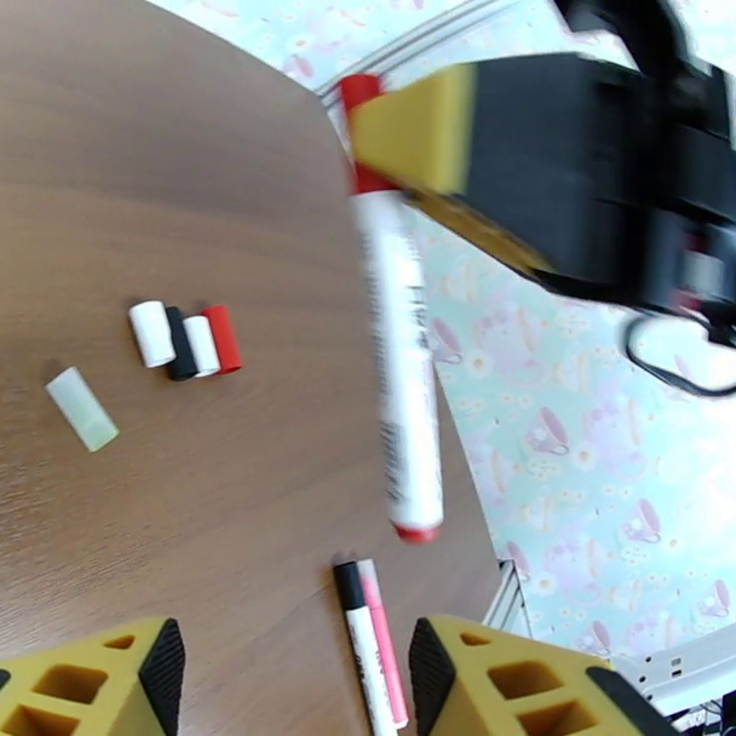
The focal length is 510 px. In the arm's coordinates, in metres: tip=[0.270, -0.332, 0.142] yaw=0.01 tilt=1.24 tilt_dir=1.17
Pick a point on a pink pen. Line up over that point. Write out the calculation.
Pink pen: at (368, 573)
Where the gripper would land: (46, 626)
Gap right in the image ≈ 0.209 m
Gap up in the image ≈ 0.061 m
Image right, in the arm's axes = (cos(yaw), sin(yaw)) = (cos(0.01), sin(0.01)) = (1.000, 0.010)
Image up, in the arm's axes = (-sin(yaw), cos(yaw)) = (-0.010, 1.000)
Move = gap right × image right + gap up × image up = 0.209 × (1.000, 0.010) + 0.061 × (-0.010, 1.000) = (0.208, 0.063) m
Target = tip + move = (0.270, -0.332) + (0.208, 0.063) = (0.478, -0.269) m
Length of the move = √(0.208² + 0.063²) = 0.217 m
Already lined up (within 0.02 m)? 0.217 ≥ 0.02, so no
